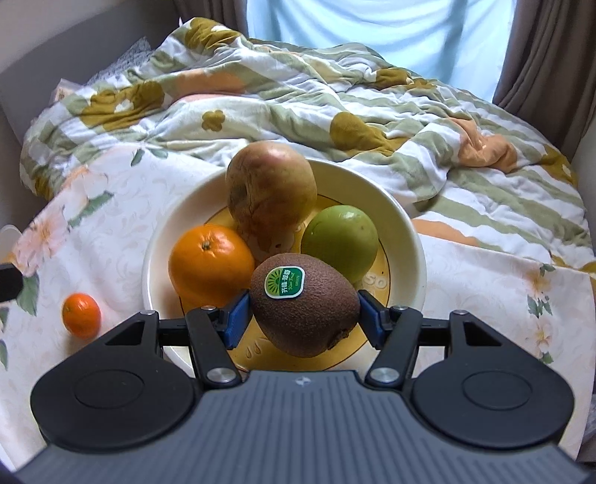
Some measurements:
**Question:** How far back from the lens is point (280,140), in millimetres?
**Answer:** approx. 614 mm

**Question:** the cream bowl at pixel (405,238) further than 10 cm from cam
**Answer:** yep

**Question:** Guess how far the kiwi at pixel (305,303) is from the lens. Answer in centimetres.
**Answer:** approx. 11.3 cm

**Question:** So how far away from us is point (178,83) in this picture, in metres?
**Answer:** approx. 0.729 m

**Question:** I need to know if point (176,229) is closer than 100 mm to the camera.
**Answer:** nope

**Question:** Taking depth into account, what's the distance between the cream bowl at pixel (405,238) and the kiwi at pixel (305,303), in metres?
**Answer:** approx. 0.109 m

